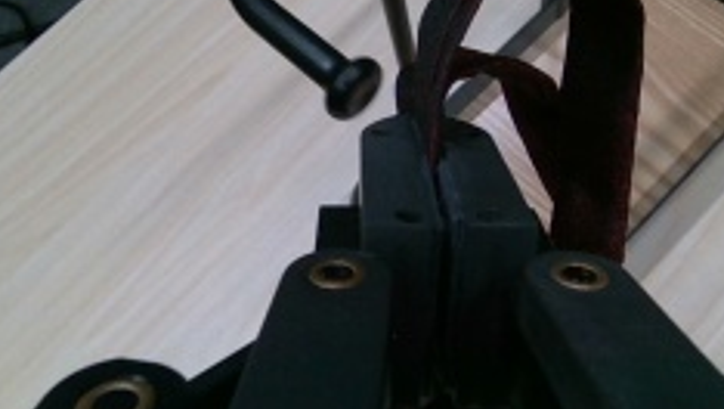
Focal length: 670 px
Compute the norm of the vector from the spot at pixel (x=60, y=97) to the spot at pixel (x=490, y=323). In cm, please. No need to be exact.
about 37 centimeters
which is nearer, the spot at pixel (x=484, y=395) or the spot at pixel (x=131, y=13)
the spot at pixel (x=484, y=395)
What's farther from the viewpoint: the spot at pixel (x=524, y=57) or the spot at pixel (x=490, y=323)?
the spot at pixel (x=524, y=57)
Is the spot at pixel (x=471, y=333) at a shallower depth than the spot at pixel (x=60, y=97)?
yes
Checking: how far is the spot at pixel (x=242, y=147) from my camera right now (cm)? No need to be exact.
about 35 centimeters
